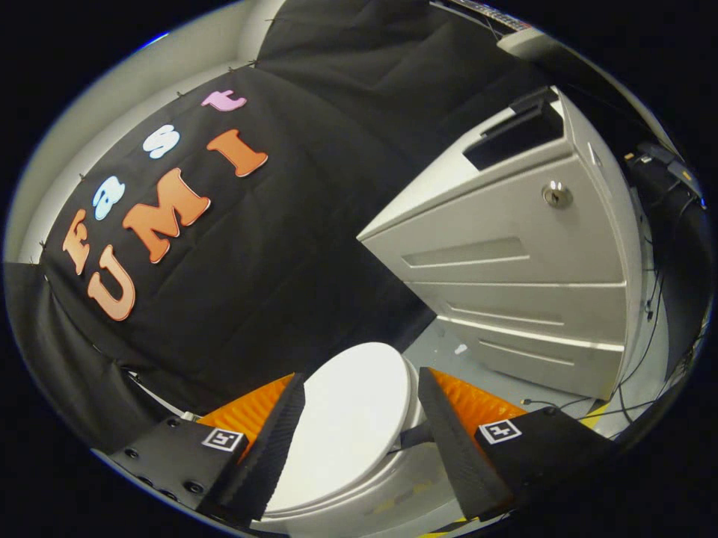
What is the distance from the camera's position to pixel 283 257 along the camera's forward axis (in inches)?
37.74

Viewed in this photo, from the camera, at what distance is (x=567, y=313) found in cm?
20.8

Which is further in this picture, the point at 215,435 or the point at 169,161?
the point at 169,161

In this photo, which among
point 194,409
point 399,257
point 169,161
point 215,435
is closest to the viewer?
point 215,435

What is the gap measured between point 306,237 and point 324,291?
271mm

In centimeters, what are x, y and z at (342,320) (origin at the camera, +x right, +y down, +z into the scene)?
(-7.2, 26.7, 107.6)

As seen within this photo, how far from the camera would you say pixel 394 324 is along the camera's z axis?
117.1 centimetres

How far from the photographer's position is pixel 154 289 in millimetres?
780

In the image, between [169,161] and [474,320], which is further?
[169,161]

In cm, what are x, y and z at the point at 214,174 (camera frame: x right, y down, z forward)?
(-60.4, -46.3, 82.7)

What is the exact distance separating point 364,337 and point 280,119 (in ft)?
4.099

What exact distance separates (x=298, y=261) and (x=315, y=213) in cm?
24.1

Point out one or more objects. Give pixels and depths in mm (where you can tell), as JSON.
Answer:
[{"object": "white toilet lid", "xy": [348, 426]}, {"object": "toilet bowl", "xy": [367, 502]}, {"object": "light grey drawer cabinet", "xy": [517, 254]}, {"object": "pale wall", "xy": [120, 97]}, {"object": "small square black-and-white marker", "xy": [223, 438], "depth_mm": 59}, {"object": "round lock", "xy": [556, 194]}]

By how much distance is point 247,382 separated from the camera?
0.982m

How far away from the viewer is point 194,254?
0.835 meters

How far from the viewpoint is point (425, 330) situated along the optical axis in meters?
1.139

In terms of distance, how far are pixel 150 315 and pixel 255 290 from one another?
54.7 cm

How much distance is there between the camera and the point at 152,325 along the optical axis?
2.568ft
